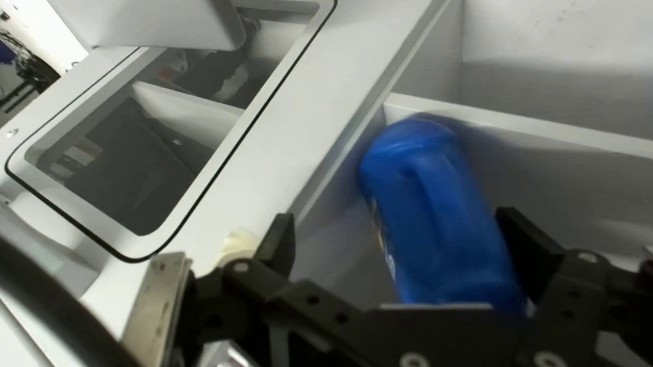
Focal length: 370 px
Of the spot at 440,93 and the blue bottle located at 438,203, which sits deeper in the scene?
spot at 440,93

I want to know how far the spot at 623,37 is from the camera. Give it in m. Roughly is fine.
0.22

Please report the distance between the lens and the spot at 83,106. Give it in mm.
273

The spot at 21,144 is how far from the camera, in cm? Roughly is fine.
25

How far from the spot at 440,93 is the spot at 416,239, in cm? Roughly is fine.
15

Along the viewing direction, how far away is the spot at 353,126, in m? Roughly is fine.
0.19

